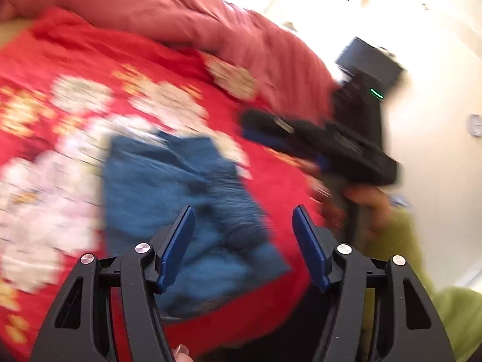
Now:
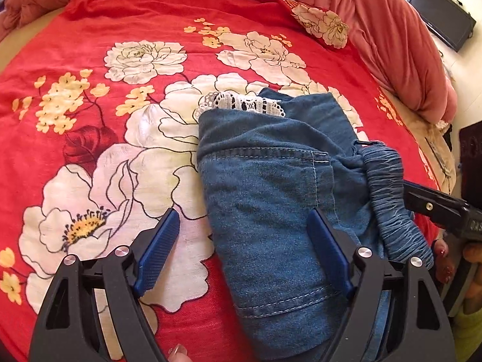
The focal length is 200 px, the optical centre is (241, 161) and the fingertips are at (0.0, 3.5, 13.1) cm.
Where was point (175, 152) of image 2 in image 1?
[88, 164]
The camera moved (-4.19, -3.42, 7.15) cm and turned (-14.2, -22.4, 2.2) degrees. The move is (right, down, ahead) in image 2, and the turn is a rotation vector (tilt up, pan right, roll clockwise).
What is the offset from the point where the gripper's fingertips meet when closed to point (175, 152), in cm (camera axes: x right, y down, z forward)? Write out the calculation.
Same point in image 1: (88, 164)
Lens distortion: too large to triangulate
Estimated depth ≈ 14.7 cm
Right of the camera ≈ -5.1 cm
Down from the camera ≈ -0.6 cm
Offset = (right, down, depth) - fingertips = (-5.1, -0.6, 14.7) - (0.0, 3.5, 13.1) = (-5.1, -4.1, 1.6) cm
Would closing now pinch that exact spot? no
